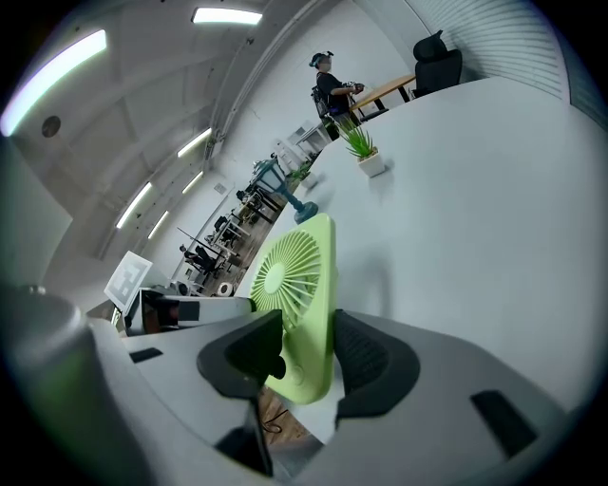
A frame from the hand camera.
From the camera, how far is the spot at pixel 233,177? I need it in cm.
Around 558.6 centimetres.
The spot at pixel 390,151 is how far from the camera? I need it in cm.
About 29.1 centimetres from the camera.
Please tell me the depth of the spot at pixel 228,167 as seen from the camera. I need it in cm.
Around 524.1 centimetres.
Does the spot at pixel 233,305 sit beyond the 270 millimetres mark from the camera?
no
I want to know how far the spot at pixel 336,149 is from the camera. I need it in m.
I'd estimate 0.595 metres.
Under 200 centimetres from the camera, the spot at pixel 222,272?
no
